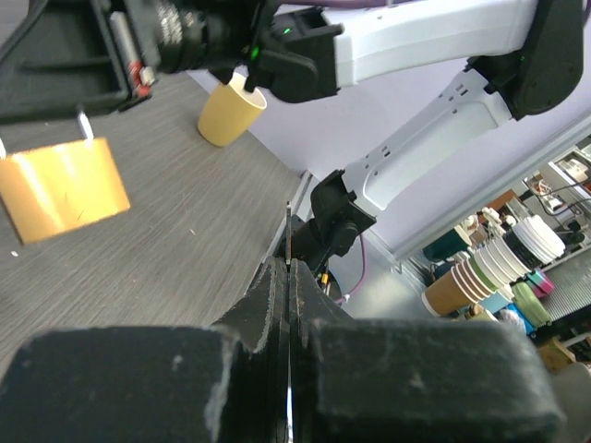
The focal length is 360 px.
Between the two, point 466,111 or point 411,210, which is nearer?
point 466,111

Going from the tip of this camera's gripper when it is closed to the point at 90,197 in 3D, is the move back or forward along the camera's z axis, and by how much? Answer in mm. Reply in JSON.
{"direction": "forward", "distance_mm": 64}

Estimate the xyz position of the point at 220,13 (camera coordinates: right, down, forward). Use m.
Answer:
(-0.058, -0.160, 0.273)

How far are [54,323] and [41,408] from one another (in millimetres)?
304

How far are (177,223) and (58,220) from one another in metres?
0.232

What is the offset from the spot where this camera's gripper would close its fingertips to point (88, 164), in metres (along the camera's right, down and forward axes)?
(-0.120, -0.053, 0.064)

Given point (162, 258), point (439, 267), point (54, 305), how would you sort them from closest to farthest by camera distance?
1. point (54, 305)
2. point (162, 258)
3. point (439, 267)

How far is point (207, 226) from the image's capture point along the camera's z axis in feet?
1.542

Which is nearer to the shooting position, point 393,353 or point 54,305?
point 393,353

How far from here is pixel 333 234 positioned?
18.35 inches

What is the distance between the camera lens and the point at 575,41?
31.8 centimetres

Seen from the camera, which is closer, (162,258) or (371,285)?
(162,258)

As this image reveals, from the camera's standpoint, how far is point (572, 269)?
418.7 cm

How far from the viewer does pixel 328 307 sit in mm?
92

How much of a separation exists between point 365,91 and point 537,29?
1.323ft

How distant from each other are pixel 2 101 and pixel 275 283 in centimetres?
18.5

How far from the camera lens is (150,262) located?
0.374 metres

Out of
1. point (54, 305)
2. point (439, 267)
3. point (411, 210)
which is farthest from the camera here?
point (439, 267)

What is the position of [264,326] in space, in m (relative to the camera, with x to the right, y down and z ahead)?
(-0.007, 0.022, 0.079)

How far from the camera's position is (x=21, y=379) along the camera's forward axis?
1.21 inches

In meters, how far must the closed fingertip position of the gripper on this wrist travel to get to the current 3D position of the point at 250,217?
0.408

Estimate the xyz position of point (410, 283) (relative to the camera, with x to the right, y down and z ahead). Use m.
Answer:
(0.258, 0.137, 0.820)

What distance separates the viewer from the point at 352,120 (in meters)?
0.731

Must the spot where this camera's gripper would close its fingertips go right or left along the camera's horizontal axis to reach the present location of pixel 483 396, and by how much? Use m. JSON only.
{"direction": "right", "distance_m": 0.019}

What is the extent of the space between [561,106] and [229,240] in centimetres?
63.0

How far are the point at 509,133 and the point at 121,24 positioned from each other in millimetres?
689

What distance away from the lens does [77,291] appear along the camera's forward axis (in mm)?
303
